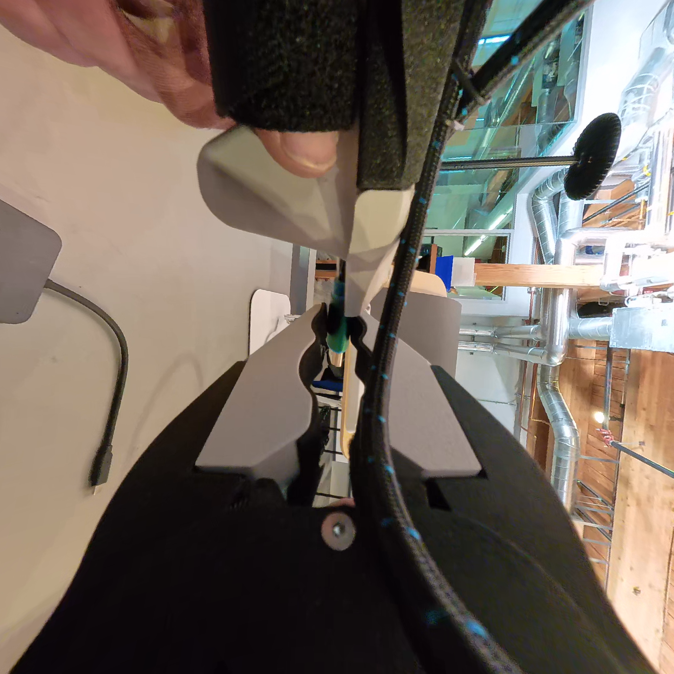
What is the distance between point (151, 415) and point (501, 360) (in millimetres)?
4994

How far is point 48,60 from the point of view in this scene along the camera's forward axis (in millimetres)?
175

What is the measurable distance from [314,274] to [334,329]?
661 millimetres

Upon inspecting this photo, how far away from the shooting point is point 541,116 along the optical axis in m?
3.788

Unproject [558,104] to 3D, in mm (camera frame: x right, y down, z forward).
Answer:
(2644, -2783, 3378)

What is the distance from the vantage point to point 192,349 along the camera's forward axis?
1.048ft

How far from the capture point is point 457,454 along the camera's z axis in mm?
67

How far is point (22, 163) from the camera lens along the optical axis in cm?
16.6

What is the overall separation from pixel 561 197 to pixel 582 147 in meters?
1.915

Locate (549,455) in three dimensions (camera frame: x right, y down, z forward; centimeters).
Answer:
(261.4, 145.5, 347.2)

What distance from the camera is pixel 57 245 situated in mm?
175

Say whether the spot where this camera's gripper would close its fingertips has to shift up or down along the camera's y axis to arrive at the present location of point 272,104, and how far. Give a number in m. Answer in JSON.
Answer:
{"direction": "up", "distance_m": 0.035}

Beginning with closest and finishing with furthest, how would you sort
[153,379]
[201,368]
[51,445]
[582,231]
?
[51,445] < [153,379] < [201,368] < [582,231]

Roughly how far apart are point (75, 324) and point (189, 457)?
20.6 centimetres

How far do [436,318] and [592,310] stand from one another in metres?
3.634

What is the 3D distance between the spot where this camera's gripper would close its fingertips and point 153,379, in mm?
218

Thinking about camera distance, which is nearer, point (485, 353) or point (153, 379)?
point (153, 379)

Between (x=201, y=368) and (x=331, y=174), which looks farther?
(x=201, y=368)

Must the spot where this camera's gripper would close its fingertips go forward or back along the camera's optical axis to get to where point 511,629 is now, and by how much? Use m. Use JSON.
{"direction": "back", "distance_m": 0.113}

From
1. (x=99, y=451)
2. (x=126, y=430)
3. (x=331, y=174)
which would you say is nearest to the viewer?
(x=331, y=174)

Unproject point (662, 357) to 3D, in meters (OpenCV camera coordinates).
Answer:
(2.843, 0.179, 2.469)

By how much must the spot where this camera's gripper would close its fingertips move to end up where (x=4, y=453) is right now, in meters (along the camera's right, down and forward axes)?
(-0.197, 0.084, 0.015)

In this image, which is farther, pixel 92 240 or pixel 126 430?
pixel 126 430

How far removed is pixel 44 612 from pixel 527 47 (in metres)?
0.367

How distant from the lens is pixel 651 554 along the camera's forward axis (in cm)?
252.4

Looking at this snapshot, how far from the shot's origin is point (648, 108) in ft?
7.298

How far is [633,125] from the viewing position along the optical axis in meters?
2.244
